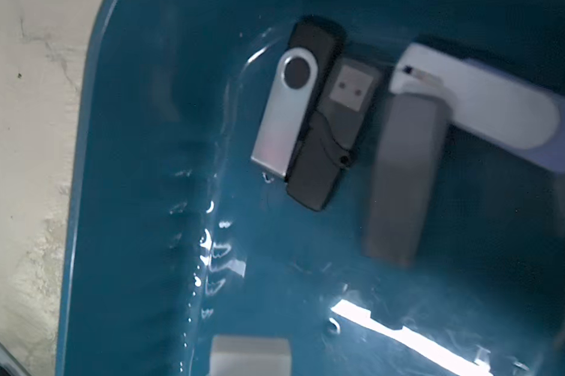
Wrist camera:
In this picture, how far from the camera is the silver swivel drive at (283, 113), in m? Around 0.155 metres
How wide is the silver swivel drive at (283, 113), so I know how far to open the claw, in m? Around 0.018 metres
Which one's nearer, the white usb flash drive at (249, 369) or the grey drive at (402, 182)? The white usb flash drive
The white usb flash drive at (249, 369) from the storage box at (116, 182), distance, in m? Around 0.093 metres
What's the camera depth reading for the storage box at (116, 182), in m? Around 0.152 metres
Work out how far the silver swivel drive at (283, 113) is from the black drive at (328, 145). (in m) Around 0.021 metres
